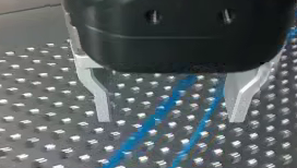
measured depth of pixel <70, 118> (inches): 10.8
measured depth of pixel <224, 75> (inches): 13.4
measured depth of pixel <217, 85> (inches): 13.0
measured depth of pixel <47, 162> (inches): 9.5
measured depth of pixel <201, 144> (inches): 10.8
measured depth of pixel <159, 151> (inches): 10.4
